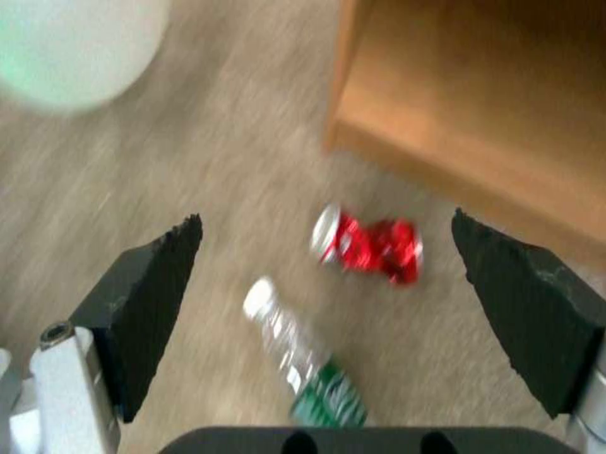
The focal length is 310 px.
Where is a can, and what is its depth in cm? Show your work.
Location: (369, 242)
Endpoints: (314, 226), (422, 258)
Size in the image = √((422 − 314)² + (258 − 226)²) = 113 px
Actual size ≈ 14.3 cm
Depth = focal length × actual size ÷ size in the image = 310 × 14.3 ÷ 113 = 39.2 cm
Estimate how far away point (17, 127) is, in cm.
41.6
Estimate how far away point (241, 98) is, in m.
0.447
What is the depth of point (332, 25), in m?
0.496
